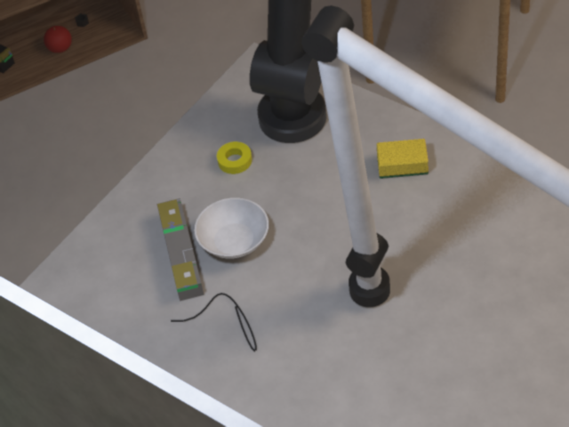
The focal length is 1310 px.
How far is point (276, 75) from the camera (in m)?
2.33
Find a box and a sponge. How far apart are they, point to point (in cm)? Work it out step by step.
Box: pixel (180, 249), depth ≈ 225.3 cm
Sponge: pixel (402, 158), depth ≈ 233.5 cm
Gap in the image plane ≈ 42.1 cm
Depth gap = 233.5 - 225.3 = 8.2 cm
Distance = √(gap in the image plane² + depth gap²) = √(42.1² + 8.2²) = 42.9 cm
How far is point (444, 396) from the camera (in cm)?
206.1
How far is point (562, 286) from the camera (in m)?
2.17
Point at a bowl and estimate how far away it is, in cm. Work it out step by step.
Position in the image: (231, 228)
Edges: (208, 251), (255, 203)
Size in pixels = √((255 - 208)² + (251 - 203)²) = 67 px
Actual size ≈ 12.1 cm
Depth = focal length × actual size / size in pixels = 1310 × 12.1 / 67 = 236.6 cm
